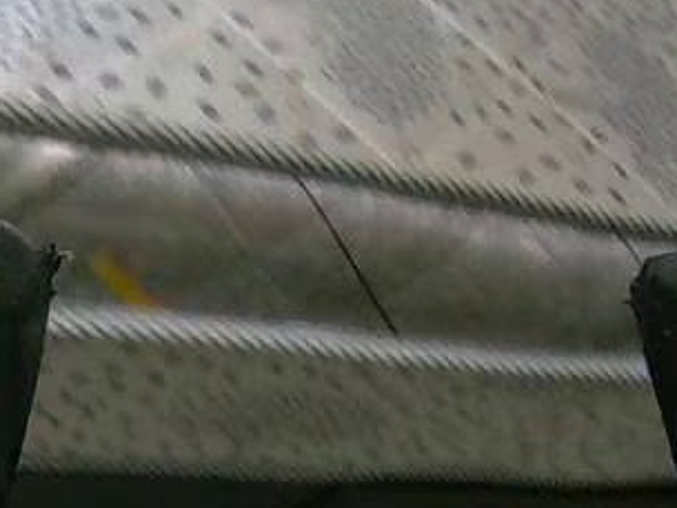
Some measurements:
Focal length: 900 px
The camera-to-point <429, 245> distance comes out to 34 centimetres.
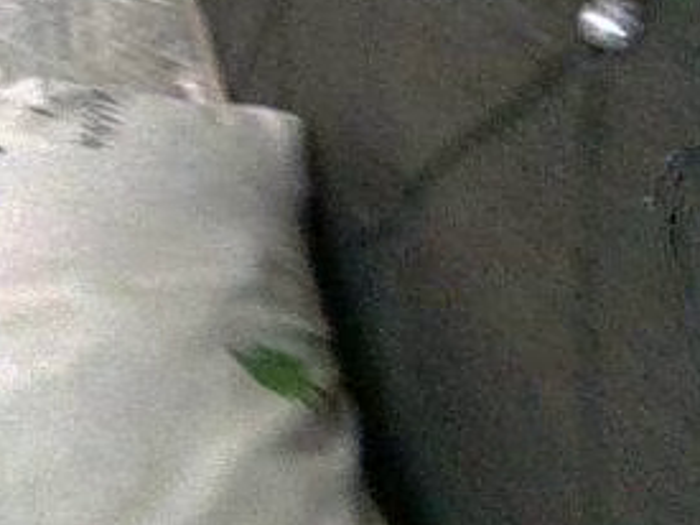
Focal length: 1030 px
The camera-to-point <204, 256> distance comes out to 51 centimetres.
